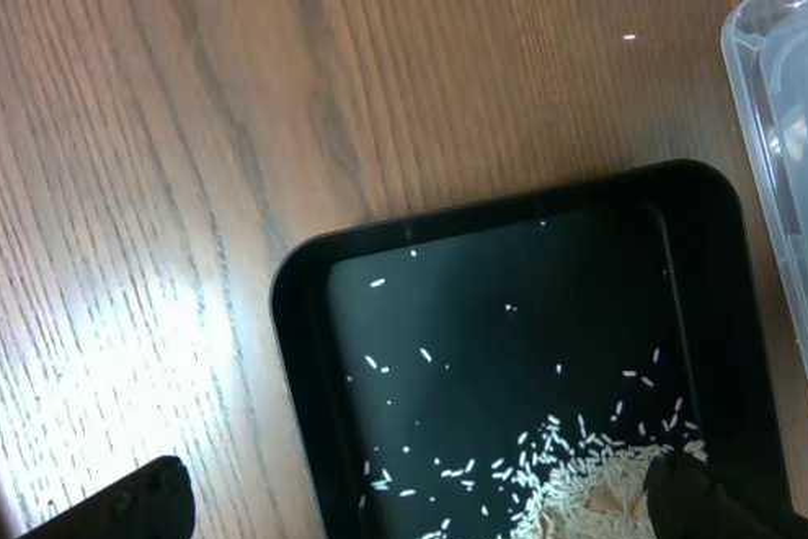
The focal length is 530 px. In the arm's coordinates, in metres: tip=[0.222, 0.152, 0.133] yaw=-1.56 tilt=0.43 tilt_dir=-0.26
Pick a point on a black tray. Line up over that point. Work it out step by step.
Black tray: pixel (306, 376)
Where the gripper would land: (377, 357)
Offset right in the picture ≈ -0.030 m
Offset up in the picture ≈ -0.006 m
Picture right, in the arm's axes = (cos(yaw), sin(yaw)) = (cos(-1.56), sin(-1.56)) = (0.011, -1.000)
Picture up, in the arm's axes = (-sin(yaw), cos(yaw)) = (1.000, 0.011)
Move = offset right × picture right + offset up × picture up = -0.030 × (0.011, -1.000) + (-0.006) × (1.000, 0.011) = (-0.006, 0.030) m
Target = tip + move = (0.222, 0.152) + (-0.006, 0.030) = (0.216, 0.182) m
Length of the move = √((-0.006)² + 0.030²) = 0.031 m
Lined up to begin with (within 0.02 m)? 0.031 ≥ 0.02, so no
